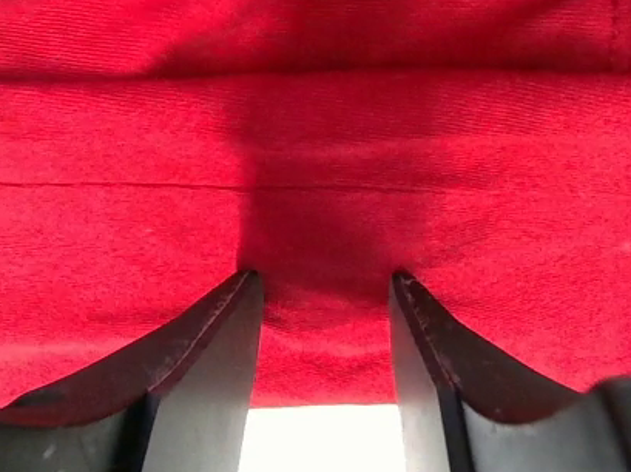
Straight-line distance, the spot at pixel (287, 347) to the spot at pixel (477, 338)? (Unit: mm)

66 mm

Which of the two, the spot at pixel (460, 82) or the spot at pixel (408, 244), is further from the camera?

the spot at pixel (408, 244)

Estimate, in the real 3D scene, the distance from the spot at pixel (460, 82) to the spot at pixel (408, 244). (Unit: mm)

39 mm

Find which of the spot at pixel (426, 387) and the spot at pixel (151, 43) lies farther from the camera.

the spot at pixel (151, 43)

Is the spot at pixel (145, 79) or is the spot at pixel (287, 347) the farther one from the camera?

the spot at pixel (287, 347)

Give the 3D distance separating the spot at pixel (151, 43) and the spot at pixel (426, 387). (Unit: mm)

80 mm

Give me the depth of the spot at pixel (477, 338). (Unit: mm)

99 mm

